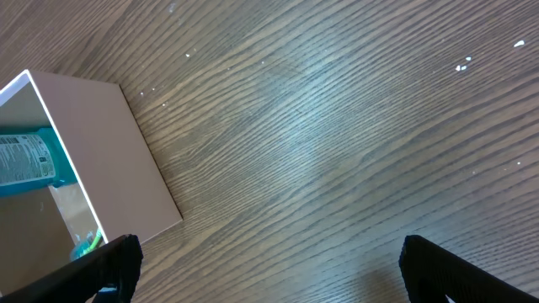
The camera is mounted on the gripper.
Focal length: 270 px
[request] The blue mouthwash bottle at <34, 163> within 18 cm of the fingers' ends? Answer yes or no.
[reply] No.
